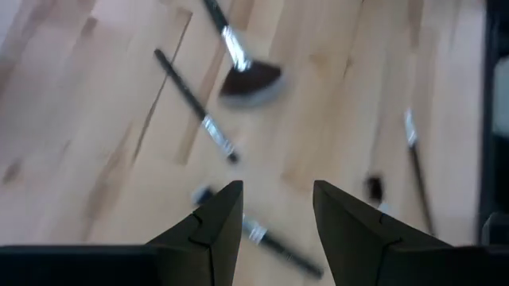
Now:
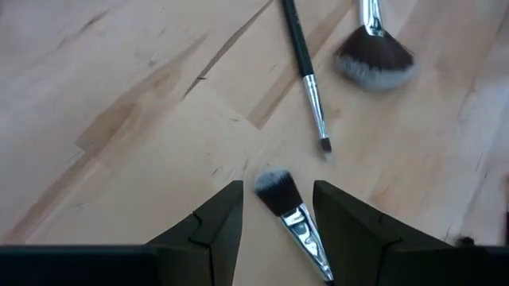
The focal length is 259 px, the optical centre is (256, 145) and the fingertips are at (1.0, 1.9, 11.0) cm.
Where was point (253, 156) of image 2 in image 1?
[186, 183]
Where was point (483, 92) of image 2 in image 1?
[357, 63]
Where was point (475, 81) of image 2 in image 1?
[350, 55]
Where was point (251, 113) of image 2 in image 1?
[175, 157]
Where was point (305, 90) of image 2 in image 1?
[207, 127]
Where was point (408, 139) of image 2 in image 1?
[301, 126]
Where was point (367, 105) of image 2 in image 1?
[259, 116]
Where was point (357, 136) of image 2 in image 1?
[257, 140]
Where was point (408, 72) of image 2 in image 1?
[278, 82]
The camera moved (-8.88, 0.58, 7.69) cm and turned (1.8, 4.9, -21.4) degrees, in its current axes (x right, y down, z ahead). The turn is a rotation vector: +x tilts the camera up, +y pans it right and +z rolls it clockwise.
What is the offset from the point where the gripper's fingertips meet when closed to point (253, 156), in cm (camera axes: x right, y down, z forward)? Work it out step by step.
Same point in image 1: (186, 183)
Lens distortion: small
Without the rotation = (186, 183) rotated by (-1.8, -4.9, 21.4) degrees = (151, 159)
Disparity in x = 151 − 253 = -102 px
Pixels from centre = 151 − 256 = -105 px
Depth = (focal length × move right − pixels from centre × move ahead) / disparity = (259 × (-8.88) − (-105) × 7.69) / (-102) = (-2299.92 − (-807.45)) / (-102) = -1492.47 / (-102) = 14.6 cm
Right of the camera = (x − centre x) × depth / focal length = (253 − 256) × 14.6 / 259 = -0.2 cm
Down from the camera = (y − centre y) × depth / focal length = (156 − 145) × 14.6 / 259 = 0.6 cm
From the fingertips = (right, down, depth) − fingertips = (-0.2, 0.6, 14.6) − (1.0, 1.9, 11.0) = (-1.2, -1.3, 3.6) cm
Between the fingers? no
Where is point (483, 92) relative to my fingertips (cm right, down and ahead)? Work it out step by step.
Same point in image 1: (357, 63)
Lens distortion: small
Without the rotation = (357, 63) rotated by (-1.8, -4.9, 21.4) degrees = (352, 111)
Disparity in x = 352 − 483 = -131 px
Pixels from centre = 352 − 256 = 96 px
Depth = (focal length × move right − pixels from centre × move ahead) / disparity = (259 × (-8.88) − 96 × 7.69) / (-131) = (-2299.92 − 738.24) / (-131) = -3038.16 / (-131) = 23.2 cm
Right of the camera ≈ 20.7 cm
Down from the camera ≈ -4.8 cm
From the fingertips = (right, down, depth) − fingertips = (20.7, -4.8, 23.2) − (1.0, 1.9, 11.0) = (19.7, -6.7, 12.2) cm
Between the fingers? no
